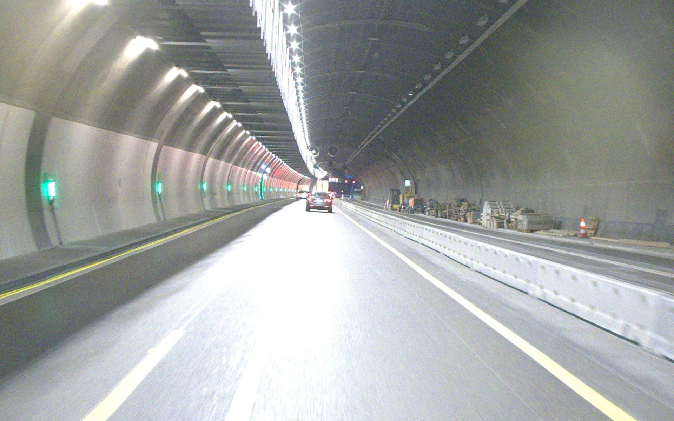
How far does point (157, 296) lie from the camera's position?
16.7m

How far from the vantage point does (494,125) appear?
65.1 m

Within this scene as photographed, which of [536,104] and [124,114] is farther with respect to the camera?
[536,104]

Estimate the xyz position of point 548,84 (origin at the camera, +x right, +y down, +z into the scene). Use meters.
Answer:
(8.20, -4.67, 46.14)

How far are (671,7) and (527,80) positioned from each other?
2013 centimetres

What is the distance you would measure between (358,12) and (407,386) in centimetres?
3671

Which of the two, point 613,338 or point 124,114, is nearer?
point 613,338

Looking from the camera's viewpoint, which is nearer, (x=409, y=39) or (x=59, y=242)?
(x=59, y=242)

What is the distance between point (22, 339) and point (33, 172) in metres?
14.0

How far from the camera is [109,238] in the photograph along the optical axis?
102ft

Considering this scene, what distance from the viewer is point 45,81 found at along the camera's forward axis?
2464cm

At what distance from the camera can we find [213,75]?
134 feet

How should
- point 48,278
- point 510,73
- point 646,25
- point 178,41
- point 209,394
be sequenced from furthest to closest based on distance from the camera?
point 510,73, point 178,41, point 646,25, point 48,278, point 209,394

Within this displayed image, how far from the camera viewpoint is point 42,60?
23471 millimetres

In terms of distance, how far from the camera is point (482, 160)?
7800cm

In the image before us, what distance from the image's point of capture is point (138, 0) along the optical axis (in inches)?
1045

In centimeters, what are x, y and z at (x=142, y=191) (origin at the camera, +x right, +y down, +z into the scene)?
(-655, -50, 4098)

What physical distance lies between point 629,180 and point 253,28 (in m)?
18.3

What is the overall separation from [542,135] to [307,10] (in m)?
16.9

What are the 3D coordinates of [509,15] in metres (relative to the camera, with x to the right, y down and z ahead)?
(5.60, -6.05, 38.53)

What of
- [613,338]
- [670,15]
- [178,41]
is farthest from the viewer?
[178,41]

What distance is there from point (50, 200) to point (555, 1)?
52.5ft

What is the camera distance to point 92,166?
32.0 metres
